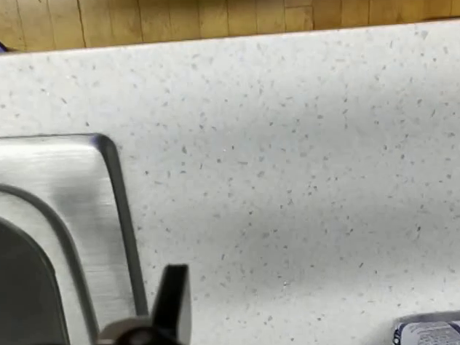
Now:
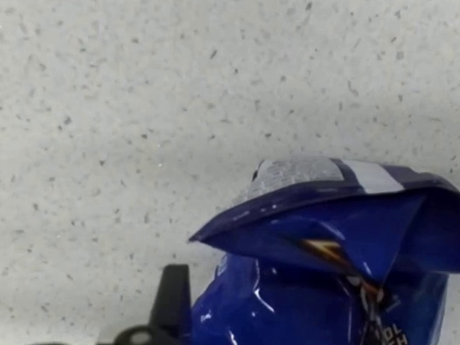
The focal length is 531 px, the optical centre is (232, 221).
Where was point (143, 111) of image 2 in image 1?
[317, 304]
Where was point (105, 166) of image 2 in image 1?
[294, 341]
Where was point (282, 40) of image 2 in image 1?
[404, 250]
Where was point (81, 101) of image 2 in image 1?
[278, 305]
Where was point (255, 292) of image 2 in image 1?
out of view
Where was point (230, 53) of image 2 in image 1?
[371, 262]
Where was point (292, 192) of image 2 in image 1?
out of view
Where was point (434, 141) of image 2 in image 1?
out of view
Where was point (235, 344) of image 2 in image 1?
out of view
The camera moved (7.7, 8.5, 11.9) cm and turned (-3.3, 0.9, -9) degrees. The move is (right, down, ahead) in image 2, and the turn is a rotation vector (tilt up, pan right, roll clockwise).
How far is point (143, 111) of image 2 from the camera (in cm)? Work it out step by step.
Match in image 1: (317, 304)
Lens distortion: small
With the camera's turn undone = (317, 304) rotated by (3.3, -0.9, 9) degrees = (296, 284)
Disparity in y = 284 - 111 = 173 px
Pixels from centre = 284 - 221 = 63 px
Depth = (focal length · move down - pixels from centre · move ahead) / disparity = (531 · 8.5 - 63 · 11.9) / 173 = (4513.5 - 749.7) / 173 = 3763.8 / 173 = 21.8 cm
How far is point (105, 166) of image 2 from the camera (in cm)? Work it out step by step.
Match in image 1: (294, 341)
Lens distortion: small
With the camera's turn undone = (294, 341) rotated by (3.3, -0.9, 9) degrees = (268, 317)
Disparity in x = 268 - 105 = 163 px
Pixels from centre = 268 - 232 = 36 px
Depth = (focal length · move right - pixels from centre · move ahead) / disparity = (531 · 7.7 - 36 · 11.9) / 163 = (4088.7 - 428.4) / 163 = 3660.3 / 163 = 22.5 cm
